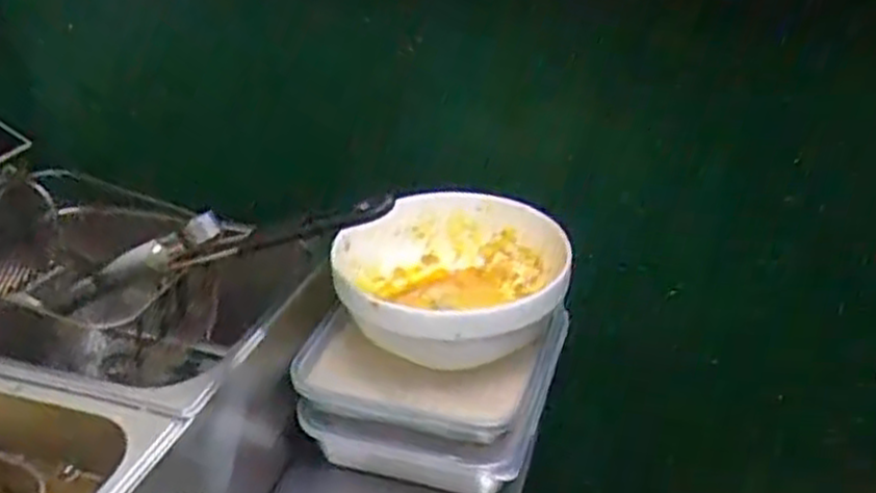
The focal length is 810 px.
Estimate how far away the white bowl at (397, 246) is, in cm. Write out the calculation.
Opposite edges: (333, 281), (570, 281)
Physical span ≈ 20.8 cm
Span in pixels = 570 - 333 = 237 px
Depth = focal length × physical span / span in pixels = 810 × 20.8 / 237 = 71.1 cm
